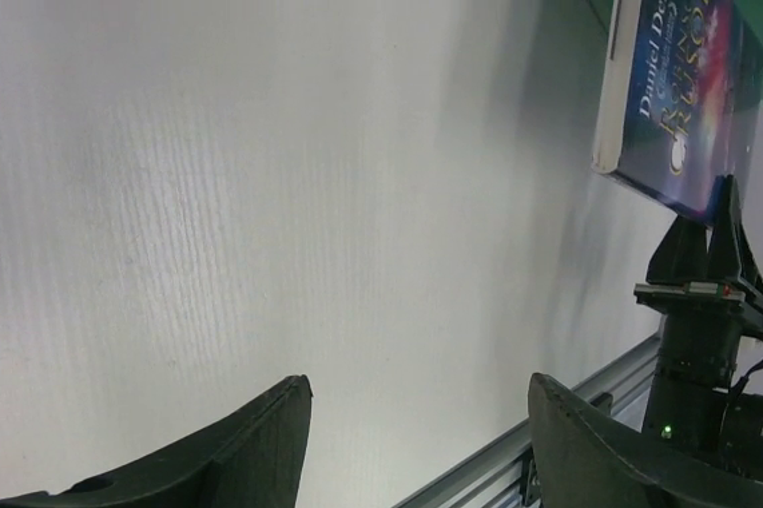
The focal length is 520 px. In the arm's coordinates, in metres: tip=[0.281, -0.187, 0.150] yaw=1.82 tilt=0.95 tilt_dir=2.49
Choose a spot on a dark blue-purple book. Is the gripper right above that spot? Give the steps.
Dark blue-purple book: at (684, 59)
Spot straight below the gripper: (199, 298)
Offset right in the picture ≈ 0.277 m
Offset up in the picture ≈ 0.114 m
Picture right, in the arm's axes = (cos(yaw), sin(yaw)) = (cos(1.82), sin(1.82)) = (-0.247, 0.969)
Picture up, in the arm's axes = (-sin(yaw), cos(yaw)) = (-0.969, -0.247)
Move = offset right × picture right + offset up × picture up = 0.277 × (-0.247, 0.969) + 0.114 × (-0.969, -0.247) = (-0.179, 0.240) m
Target = tip + move = (0.281, -0.187) + (-0.179, 0.240) = (0.102, 0.053) m
Distance to move = √((-0.179)² + 0.240²) = 0.299 m
Lined up (within 0.02 m)? 0.299 ≥ 0.02, so no
